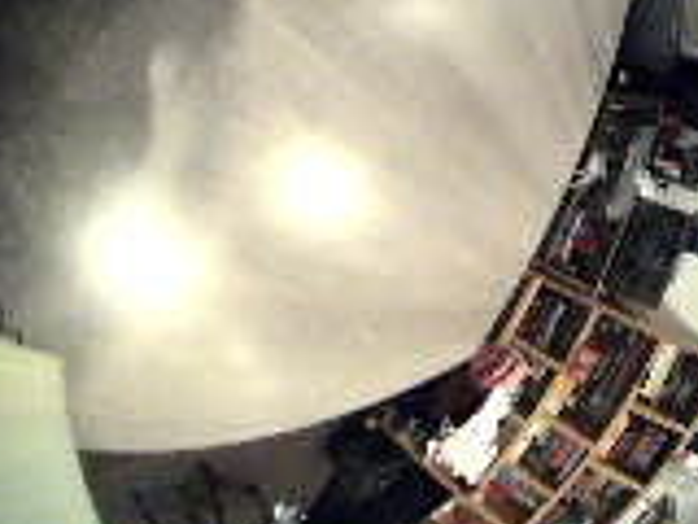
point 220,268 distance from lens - 18.9cm
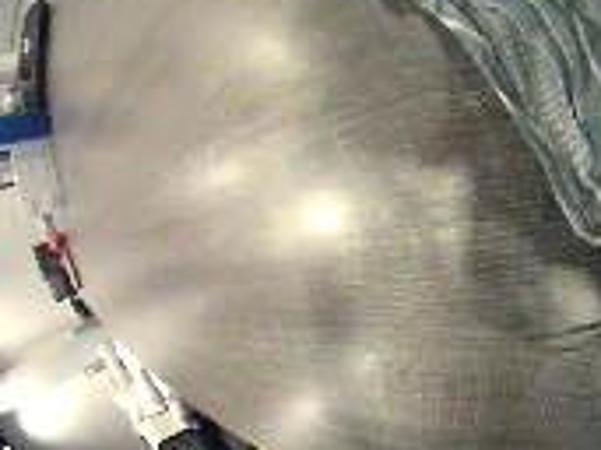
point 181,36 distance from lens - 13.8cm
